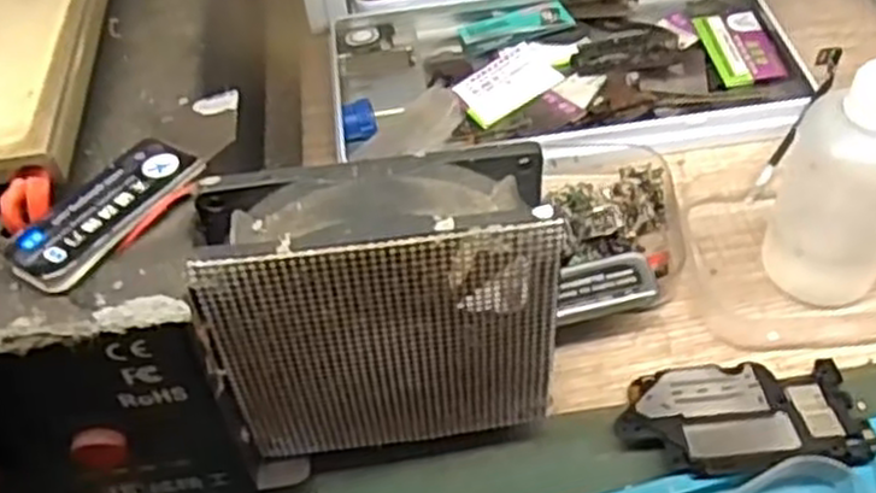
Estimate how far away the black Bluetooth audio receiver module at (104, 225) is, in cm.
19.4
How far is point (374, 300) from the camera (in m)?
0.208
